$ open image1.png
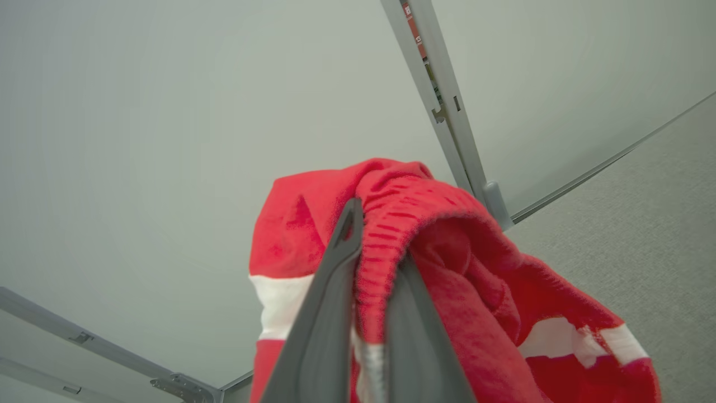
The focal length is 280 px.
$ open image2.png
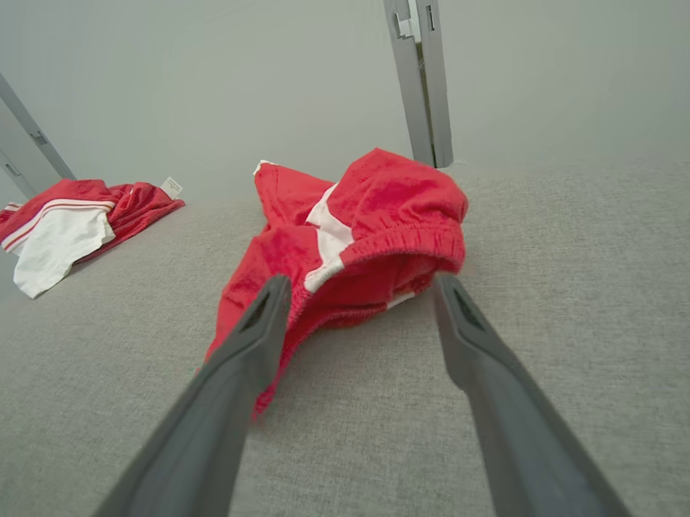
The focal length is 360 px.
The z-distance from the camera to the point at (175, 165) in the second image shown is 88.5 centimeters.
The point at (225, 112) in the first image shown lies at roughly 48.5 centimeters from the camera.
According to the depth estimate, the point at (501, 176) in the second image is 33.3 centimeters from the camera.
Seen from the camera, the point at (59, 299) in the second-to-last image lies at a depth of 59.8 centimeters.
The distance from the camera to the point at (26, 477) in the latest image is 21.5 centimeters.
